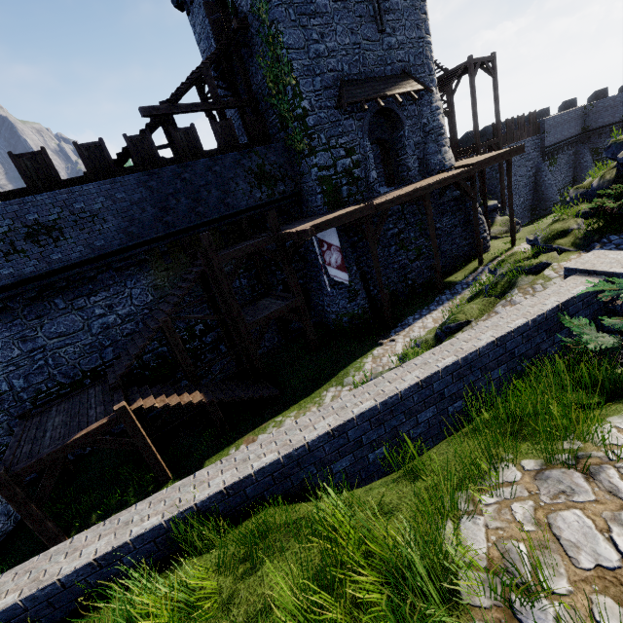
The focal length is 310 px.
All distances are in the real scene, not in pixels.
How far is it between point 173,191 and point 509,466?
49.2 ft

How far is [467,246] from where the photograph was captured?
20562mm

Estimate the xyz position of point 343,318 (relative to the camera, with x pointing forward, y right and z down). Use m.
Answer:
(16.34, 1.66, 0.38)

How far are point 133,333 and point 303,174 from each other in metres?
11.4

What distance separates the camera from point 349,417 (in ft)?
14.1

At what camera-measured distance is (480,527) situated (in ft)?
8.75

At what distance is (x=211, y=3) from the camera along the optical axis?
17016 millimetres

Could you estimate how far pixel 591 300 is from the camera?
18.4 ft

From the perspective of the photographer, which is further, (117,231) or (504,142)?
(504,142)

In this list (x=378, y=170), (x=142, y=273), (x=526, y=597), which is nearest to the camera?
(x=526, y=597)

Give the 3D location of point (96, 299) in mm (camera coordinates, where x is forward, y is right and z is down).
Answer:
(13062, -9001, -510)

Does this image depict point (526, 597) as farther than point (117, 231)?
No

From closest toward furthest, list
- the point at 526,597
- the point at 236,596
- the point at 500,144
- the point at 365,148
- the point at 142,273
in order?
the point at 526,597
the point at 236,596
the point at 142,273
the point at 365,148
the point at 500,144

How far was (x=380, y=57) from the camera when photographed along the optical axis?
635 inches

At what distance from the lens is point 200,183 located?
14.3 m

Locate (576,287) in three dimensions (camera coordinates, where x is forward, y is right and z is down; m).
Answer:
(5.61, 4.78, -0.43)

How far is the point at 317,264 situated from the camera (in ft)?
56.9

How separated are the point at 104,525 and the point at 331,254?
1148 cm

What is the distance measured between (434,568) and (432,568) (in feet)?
0.09

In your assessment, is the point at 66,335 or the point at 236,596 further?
the point at 66,335

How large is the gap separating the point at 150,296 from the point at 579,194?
69.4 feet

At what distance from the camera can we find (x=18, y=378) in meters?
12.0

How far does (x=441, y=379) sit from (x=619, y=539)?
2.56 meters
